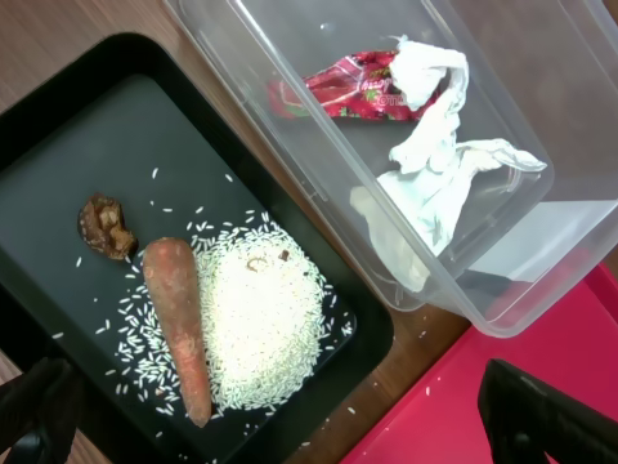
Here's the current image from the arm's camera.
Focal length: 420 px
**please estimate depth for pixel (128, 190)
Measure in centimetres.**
Roughly 27.9 cm.

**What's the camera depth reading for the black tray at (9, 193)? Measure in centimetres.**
Roughly 25.8 cm.

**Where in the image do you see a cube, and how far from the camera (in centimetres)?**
I don't see a cube.

